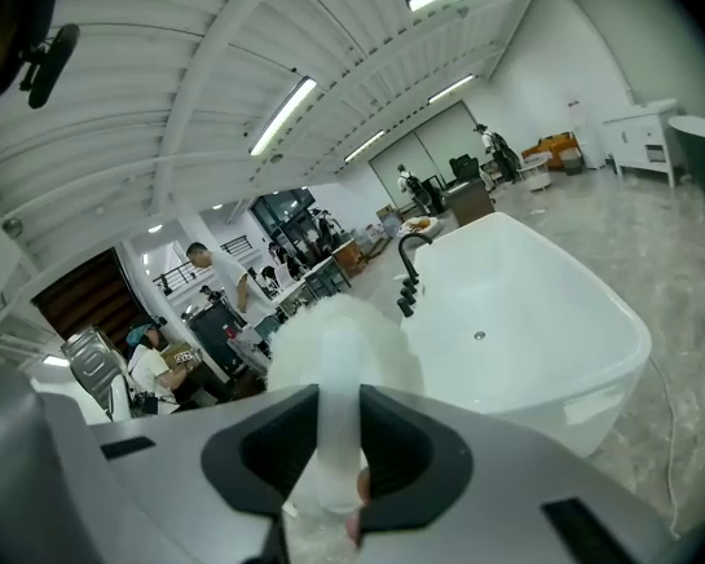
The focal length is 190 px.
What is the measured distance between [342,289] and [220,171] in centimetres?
316.7

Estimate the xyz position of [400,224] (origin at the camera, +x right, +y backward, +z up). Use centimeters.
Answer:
(146.8, -583.6, 176.2)

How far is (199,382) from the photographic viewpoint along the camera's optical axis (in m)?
1.405

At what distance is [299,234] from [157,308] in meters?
6.766

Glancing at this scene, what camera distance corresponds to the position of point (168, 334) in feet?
6.293

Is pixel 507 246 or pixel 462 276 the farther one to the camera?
pixel 462 276

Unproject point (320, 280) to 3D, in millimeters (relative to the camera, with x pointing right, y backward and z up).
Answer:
(-593, -3555, 37)

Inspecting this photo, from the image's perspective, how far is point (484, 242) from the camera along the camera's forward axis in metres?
1.363

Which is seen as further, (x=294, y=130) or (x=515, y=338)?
(x=294, y=130)

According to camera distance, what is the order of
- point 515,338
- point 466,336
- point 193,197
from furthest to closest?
1. point 193,197
2. point 466,336
3. point 515,338

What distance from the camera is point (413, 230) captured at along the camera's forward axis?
3.815m

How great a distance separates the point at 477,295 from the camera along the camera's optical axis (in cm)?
133.7

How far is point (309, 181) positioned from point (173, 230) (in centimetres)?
509.6

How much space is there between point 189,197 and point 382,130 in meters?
4.323

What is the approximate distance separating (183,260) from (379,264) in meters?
7.641

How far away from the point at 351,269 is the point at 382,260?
0.838 meters

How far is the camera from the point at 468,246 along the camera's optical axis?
1.430 meters

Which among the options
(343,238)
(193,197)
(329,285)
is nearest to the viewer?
(193,197)

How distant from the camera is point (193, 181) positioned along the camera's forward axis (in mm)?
2123

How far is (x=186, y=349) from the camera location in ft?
5.598

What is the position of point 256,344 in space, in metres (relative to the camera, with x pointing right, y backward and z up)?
(-1.036, -1.915, -0.679)

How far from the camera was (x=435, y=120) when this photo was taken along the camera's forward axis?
4131mm

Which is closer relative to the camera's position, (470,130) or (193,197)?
(193,197)
